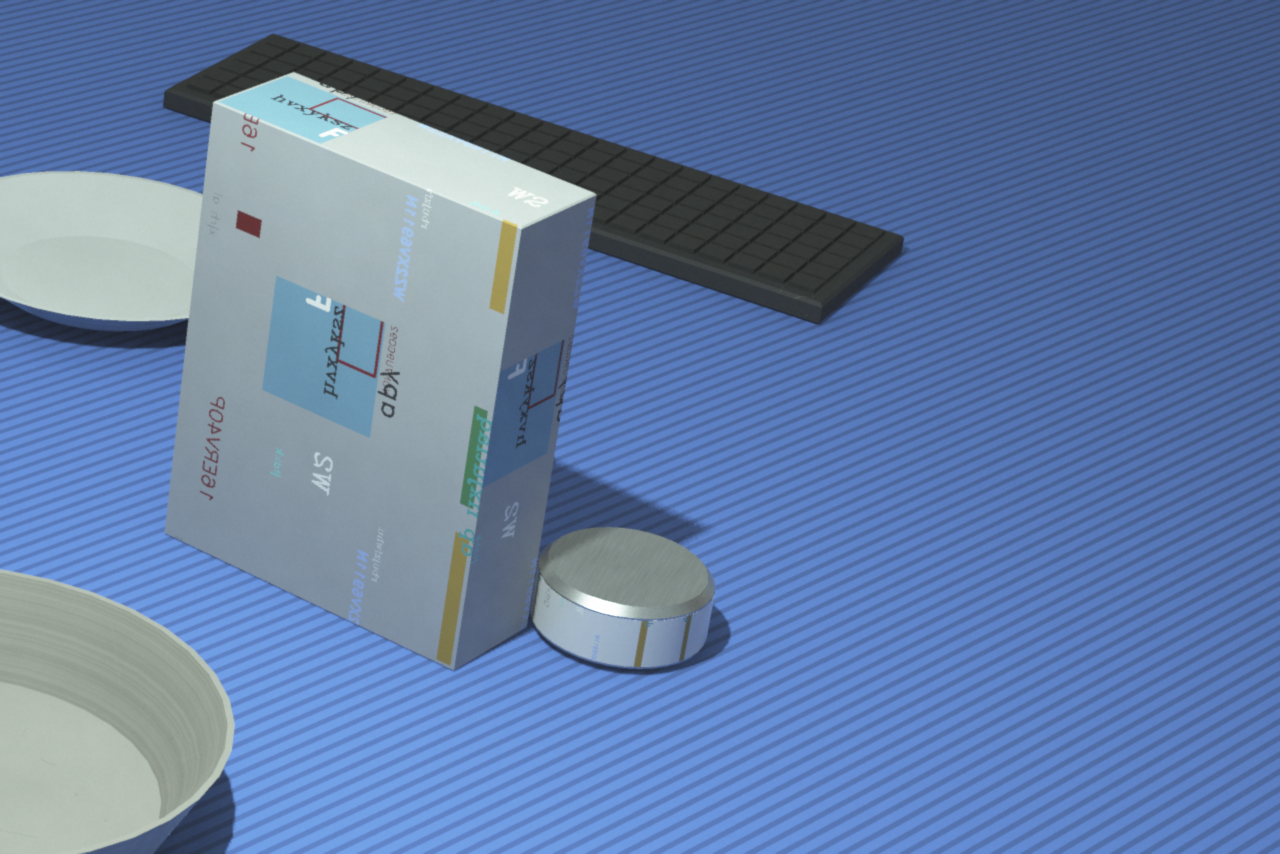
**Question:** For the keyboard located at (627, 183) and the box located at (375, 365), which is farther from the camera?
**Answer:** the keyboard

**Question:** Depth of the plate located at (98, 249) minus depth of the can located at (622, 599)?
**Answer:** 0.33 m

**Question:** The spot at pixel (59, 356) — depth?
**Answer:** 2.04 m

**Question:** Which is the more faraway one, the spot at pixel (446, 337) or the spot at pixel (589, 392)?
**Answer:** the spot at pixel (589, 392)

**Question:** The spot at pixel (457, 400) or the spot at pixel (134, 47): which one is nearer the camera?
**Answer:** the spot at pixel (457, 400)

